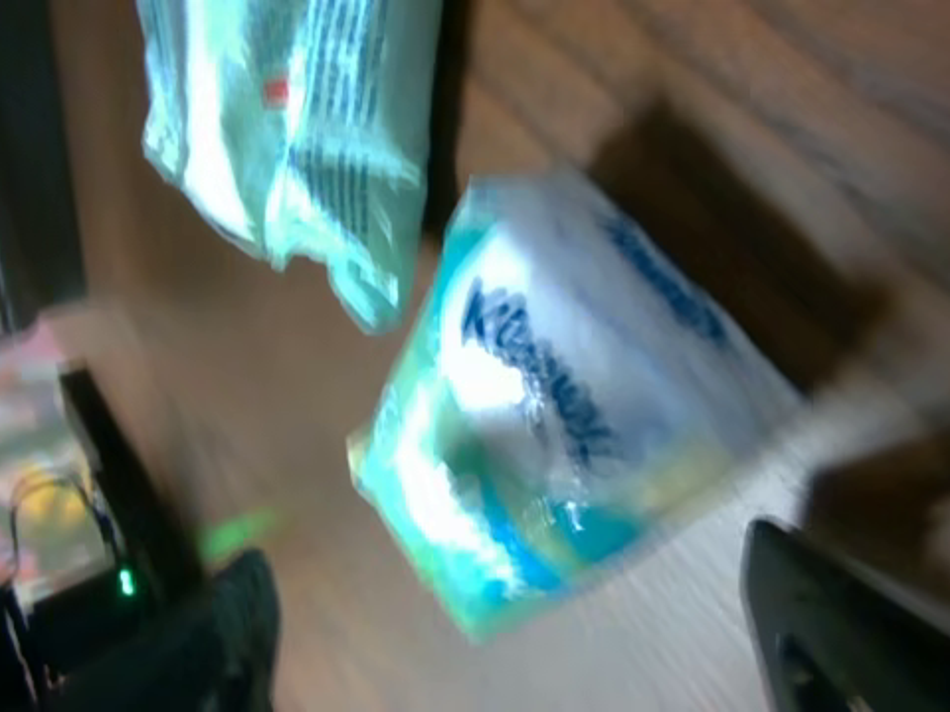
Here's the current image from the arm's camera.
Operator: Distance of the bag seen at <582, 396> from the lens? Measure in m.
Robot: 0.084
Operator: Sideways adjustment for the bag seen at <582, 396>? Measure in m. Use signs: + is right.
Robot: 0.012
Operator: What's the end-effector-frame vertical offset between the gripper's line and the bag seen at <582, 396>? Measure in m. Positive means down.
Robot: -0.031
